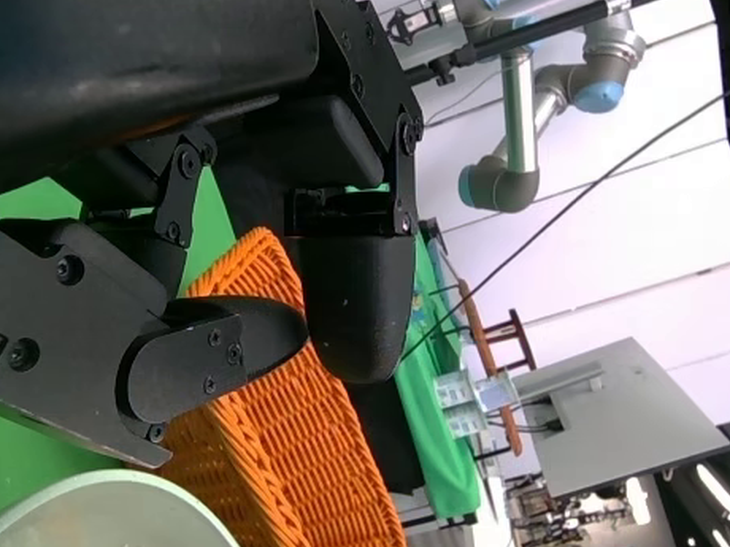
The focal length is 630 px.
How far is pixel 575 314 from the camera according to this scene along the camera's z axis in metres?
2.173

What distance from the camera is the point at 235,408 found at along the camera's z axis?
28.8cm

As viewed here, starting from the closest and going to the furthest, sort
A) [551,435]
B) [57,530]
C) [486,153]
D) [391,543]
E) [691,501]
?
[57,530] < [391,543] < [551,435] < [486,153] < [691,501]

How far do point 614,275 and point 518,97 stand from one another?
937 millimetres

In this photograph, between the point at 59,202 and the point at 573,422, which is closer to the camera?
the point at 59,202

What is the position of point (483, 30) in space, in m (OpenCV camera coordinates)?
(0.273, -0.562, 1.417)

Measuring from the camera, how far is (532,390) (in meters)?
1.607

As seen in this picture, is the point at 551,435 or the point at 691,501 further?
the point at 691,501

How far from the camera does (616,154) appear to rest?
2.038 meters

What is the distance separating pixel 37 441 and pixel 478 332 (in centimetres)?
93.8

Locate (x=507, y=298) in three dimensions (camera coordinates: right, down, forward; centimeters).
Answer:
(48.7, 8.5, 217.6)

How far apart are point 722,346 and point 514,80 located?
1.386 m

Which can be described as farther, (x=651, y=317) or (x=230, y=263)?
(x=651, y=317)

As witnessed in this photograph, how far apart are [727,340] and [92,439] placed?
2467 millimetres

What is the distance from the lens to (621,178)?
205.9cm

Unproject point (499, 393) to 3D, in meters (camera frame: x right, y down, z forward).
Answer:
(0.212, 0.191, 1.010)

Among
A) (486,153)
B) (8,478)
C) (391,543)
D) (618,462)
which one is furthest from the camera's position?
(486,153)

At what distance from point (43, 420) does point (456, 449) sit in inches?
38.97

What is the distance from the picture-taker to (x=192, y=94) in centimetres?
7.2

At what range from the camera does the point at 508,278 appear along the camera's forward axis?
7.069 feet

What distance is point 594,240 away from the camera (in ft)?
6.867

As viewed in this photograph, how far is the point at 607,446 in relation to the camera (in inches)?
53.80

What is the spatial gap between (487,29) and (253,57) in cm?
146.8
